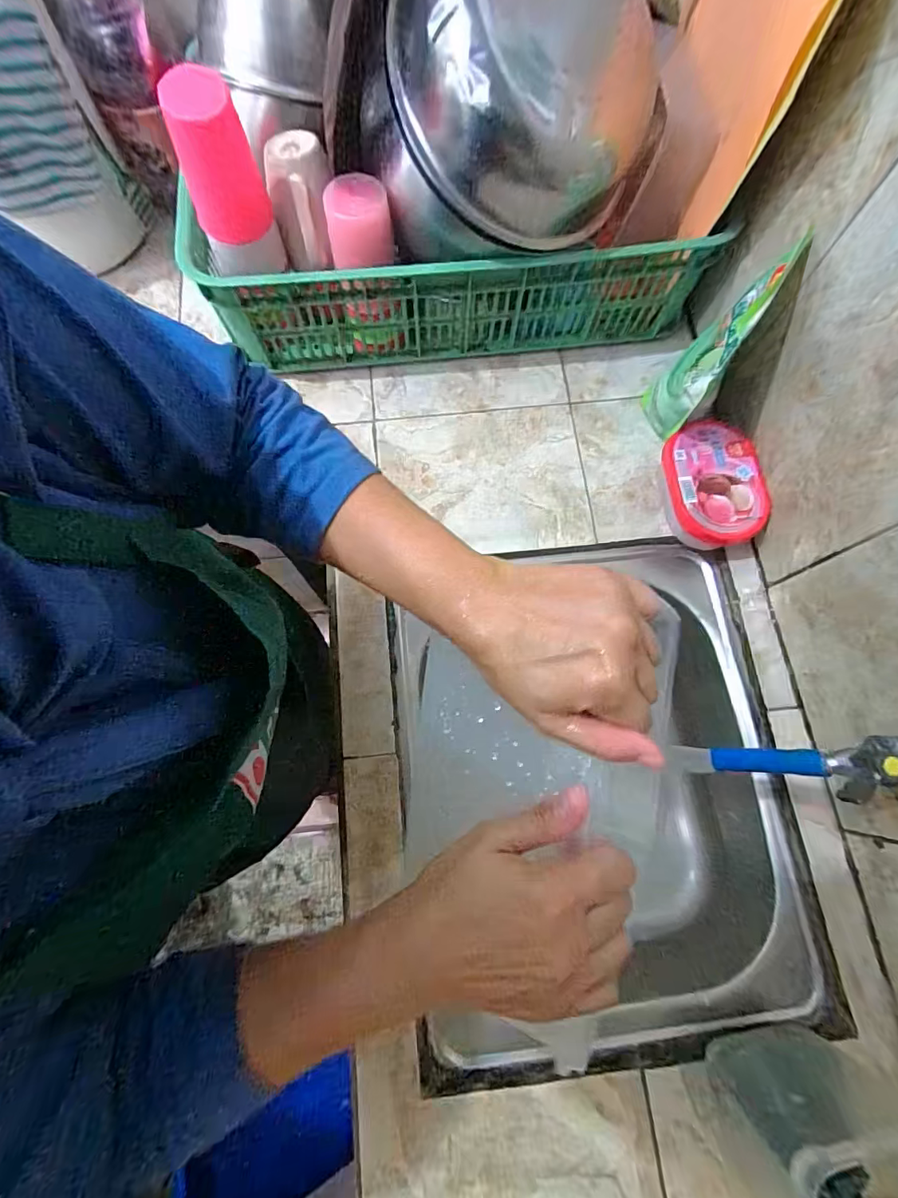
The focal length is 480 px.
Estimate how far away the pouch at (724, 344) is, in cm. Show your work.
Edges: (811, 241), (645, 417)
Real size: about 25.8 cm
Size in pixels = sqrt((811 - 645)^2 + (417 - 241)^2) = 242 px
Depth = focal length * real size / size in pixels = 480 * 25.8 / 242 = 51.2 cm
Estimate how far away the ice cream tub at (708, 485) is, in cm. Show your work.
Edges: (710, 419), (710, 550)
Real size: about 15.2 cm
Size in pixels = 550 - 419 = 131 px
Depth = focal length * real size / size in pixels = 480 * 15.2 / 131 = 55.7 cm
